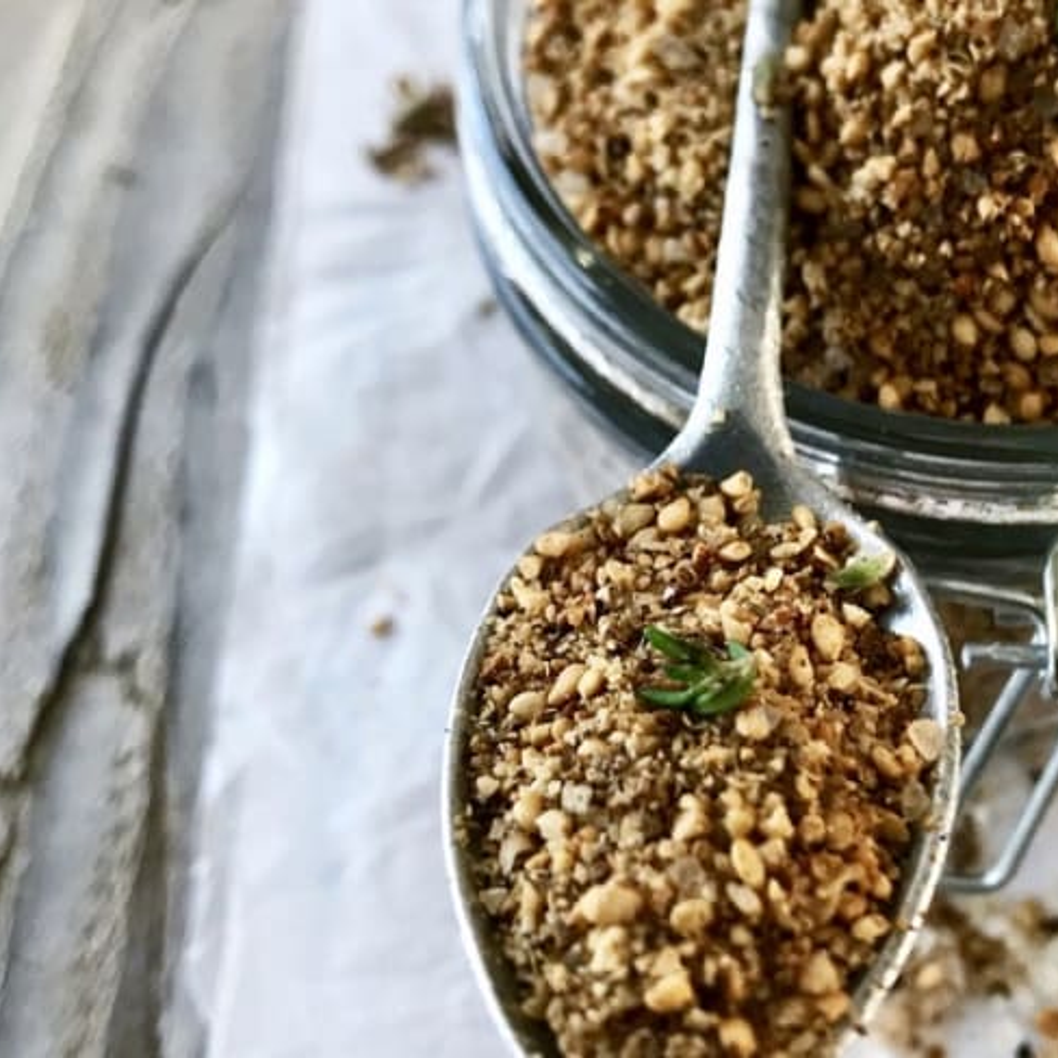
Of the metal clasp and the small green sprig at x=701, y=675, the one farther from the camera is the metal clasp.
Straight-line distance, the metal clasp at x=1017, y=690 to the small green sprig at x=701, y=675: 4.2 cm.
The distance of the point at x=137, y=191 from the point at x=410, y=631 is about 6.1 cm.
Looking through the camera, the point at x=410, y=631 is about 25.5 cm away.
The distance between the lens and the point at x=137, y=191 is 27.8 cm.
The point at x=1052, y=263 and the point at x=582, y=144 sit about 4.4 cm from each other.
